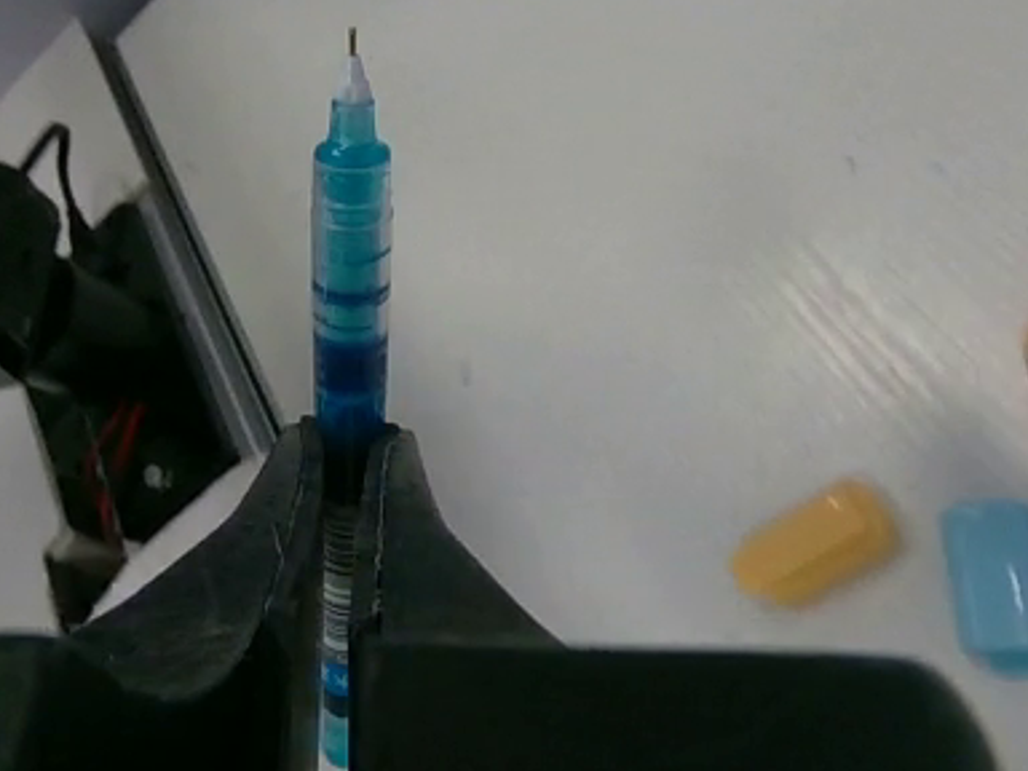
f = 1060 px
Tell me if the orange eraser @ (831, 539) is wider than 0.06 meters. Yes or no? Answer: No
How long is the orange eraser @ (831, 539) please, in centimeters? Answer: 4.8 centimeters end to end.
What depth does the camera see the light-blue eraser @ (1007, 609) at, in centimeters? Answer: The camera is 26.7 centimeters from the light-blue eraser @ (1007, 609).
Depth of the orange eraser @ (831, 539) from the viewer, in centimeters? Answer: Looks like 30.2 centimeters.
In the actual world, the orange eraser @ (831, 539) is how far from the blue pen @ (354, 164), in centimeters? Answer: Roughly 23.5 centimeters.
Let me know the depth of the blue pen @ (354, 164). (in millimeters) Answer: Its depth is about 125 millimeters.
